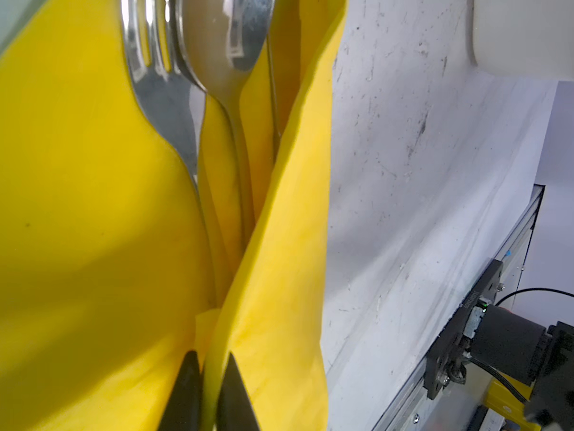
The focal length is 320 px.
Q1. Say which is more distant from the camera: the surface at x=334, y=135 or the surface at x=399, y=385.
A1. surface at x=399, y=385

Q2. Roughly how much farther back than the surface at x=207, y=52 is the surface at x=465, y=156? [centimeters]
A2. 22.6

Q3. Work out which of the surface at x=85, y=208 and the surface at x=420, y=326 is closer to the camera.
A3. surface at x=85, y=208

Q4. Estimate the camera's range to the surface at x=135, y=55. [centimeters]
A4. 7.2

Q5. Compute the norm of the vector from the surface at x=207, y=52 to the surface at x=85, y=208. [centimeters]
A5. 4.9

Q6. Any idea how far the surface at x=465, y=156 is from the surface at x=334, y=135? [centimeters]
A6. 19.7

